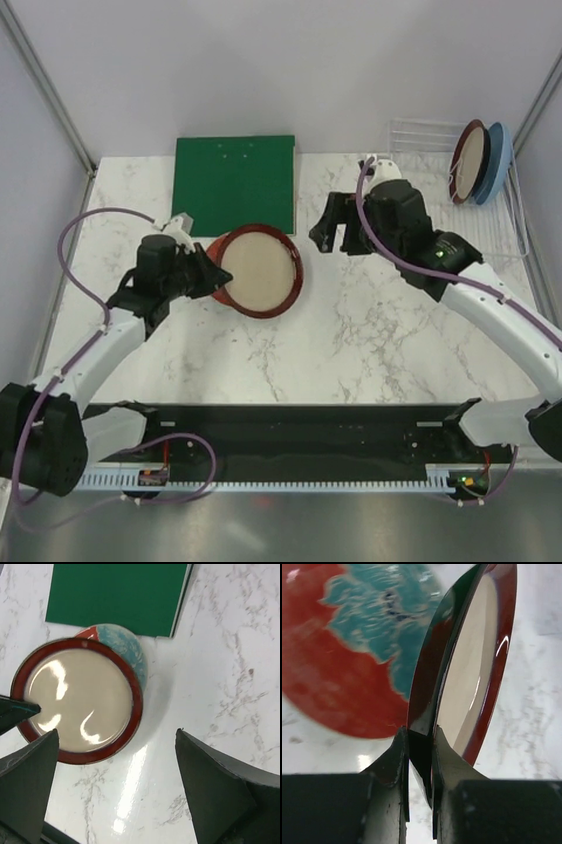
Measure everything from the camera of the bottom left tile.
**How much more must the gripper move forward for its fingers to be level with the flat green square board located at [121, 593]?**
~392 mm

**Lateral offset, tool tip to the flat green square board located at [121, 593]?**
right: 7 mm

